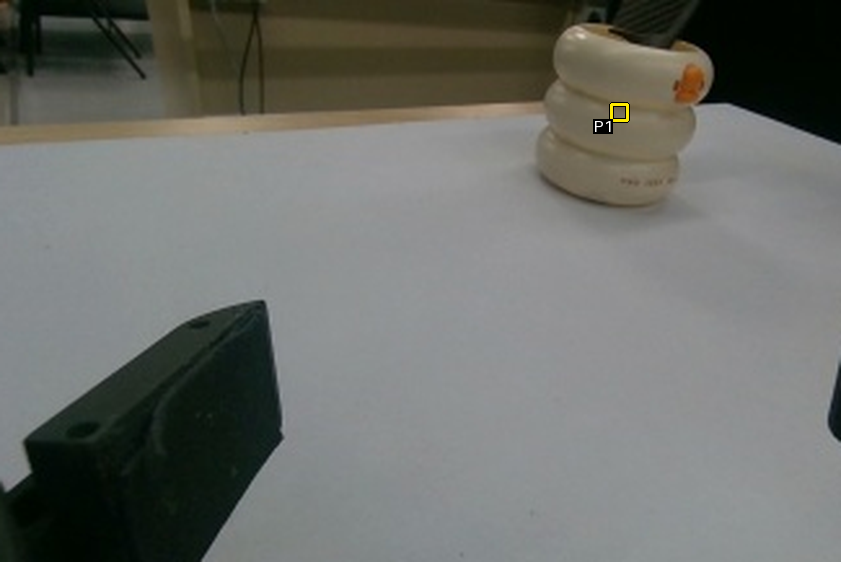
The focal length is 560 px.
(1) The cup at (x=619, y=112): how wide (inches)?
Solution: 3.8
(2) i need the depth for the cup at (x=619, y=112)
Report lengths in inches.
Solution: 13.5
